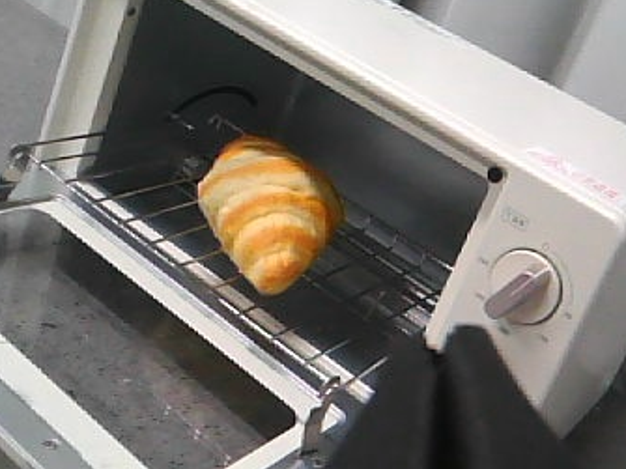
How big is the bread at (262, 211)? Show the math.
Real size: about 7.1 cm
Edges: (225, 249), (309, 164)
Size in pixels = sqrt((309 - 225)^2 + (249 - 164)^2) = 120 px
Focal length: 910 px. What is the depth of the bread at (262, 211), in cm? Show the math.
Depth = focal length * real size / size in pixels = 910 * 7.1 / 120 = 53.8 cm
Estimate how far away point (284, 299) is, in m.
0.572
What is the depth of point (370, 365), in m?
0.541
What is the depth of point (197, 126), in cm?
66.2
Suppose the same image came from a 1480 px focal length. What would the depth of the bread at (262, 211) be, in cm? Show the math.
Depth = focal length * real size / size in pixels = 1480 * 7.1 / 120 = 87.6 cm
